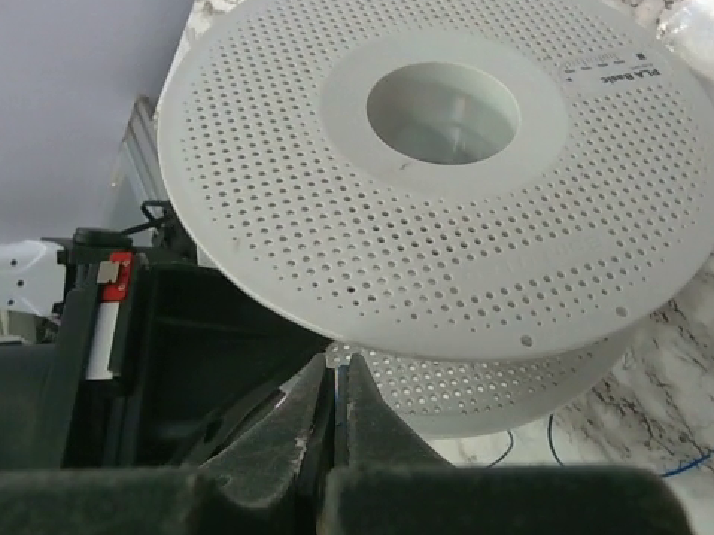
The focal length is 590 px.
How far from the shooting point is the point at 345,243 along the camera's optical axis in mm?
170

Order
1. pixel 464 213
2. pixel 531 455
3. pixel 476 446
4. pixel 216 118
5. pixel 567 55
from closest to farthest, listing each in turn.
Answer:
pixel 464 213, pixel 216 118, pixel 567 55, pixel 531 455, pixel 476 446

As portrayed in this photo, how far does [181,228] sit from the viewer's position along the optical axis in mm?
662

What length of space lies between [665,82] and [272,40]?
0.15 metres

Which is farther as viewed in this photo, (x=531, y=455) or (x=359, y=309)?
(x=531, y=455)

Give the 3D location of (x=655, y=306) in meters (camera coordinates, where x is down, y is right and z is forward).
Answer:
(0.011, 0.084, 0.161)

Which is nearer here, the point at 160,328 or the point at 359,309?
the point at 359,309

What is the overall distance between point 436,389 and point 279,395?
0.195ft

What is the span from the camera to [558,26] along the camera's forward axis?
0.756ft

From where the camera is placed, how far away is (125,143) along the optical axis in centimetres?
82.6

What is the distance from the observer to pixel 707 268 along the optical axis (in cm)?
25.7

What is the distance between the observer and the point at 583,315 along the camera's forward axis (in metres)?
0.16

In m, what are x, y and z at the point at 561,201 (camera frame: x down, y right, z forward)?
(-0.020, 0.063, 0.180)

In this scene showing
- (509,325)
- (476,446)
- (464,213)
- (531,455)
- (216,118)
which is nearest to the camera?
(509,325)

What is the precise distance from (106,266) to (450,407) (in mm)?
135

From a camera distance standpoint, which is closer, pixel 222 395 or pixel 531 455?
pixel 222 395

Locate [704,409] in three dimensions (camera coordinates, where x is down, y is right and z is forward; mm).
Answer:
(63, 155, 254)

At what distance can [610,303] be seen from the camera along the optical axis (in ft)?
0.53

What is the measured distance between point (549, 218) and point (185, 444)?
0.13 metres

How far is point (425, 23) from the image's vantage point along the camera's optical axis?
9.01 inches

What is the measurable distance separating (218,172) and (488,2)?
0.438 ft

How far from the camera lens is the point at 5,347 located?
8.00 inches

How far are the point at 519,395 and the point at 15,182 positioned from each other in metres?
0.81
